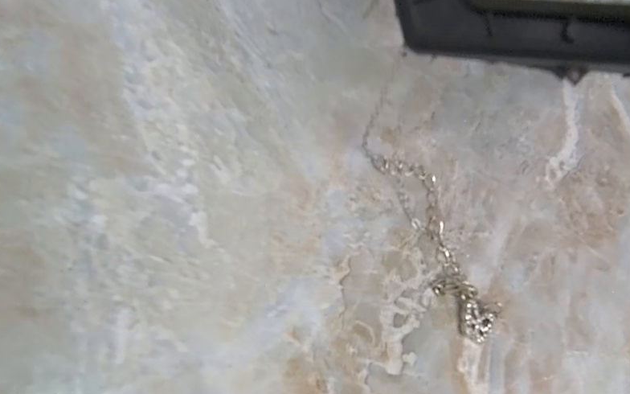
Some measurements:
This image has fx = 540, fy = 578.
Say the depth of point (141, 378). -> About 9.6cm
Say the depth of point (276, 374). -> About 10.6cm
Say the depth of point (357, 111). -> About 14.9cm
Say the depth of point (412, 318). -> About 12.6cm
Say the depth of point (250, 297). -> About 11.2cm
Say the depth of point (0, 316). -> About 9.3cm
